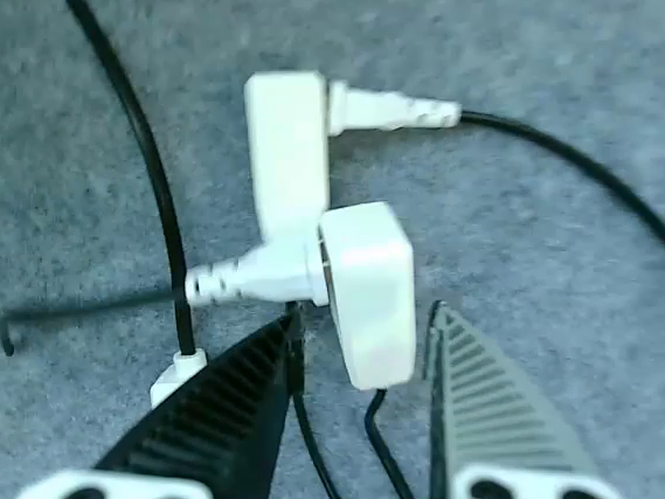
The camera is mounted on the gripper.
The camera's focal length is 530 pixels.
> Need depth of point (42,283) from the camera.
[A] 3.8 inches [B] 7.9 inches
B
> How far does point (150,40) lie from the point of view of this shot?
[A] 6.6 inches [B] 13.9 inches
A
> Tell me how far into the scene the white plug @ (383,112) sits, measured from the camera.
[A] 8.6 inches [B] 5.8 inches
B
> Guess how far point (171,321) is from the lens.
[A] 22.1 inches [B] 13.1 inches [C] 7.8 inches [D] 37.1 inches
C
> depth of point (173,1)
[A] 18.6 inches [B] 10.9 inches [C] 6.4 inches [D] 31.8 inches
C
> What depth would a depth sensor at the camera report for point (134,80)?
[A] 21.7 inches [B] 12.1 inches [C] 6.8 inches [D] 3.8 inches
C
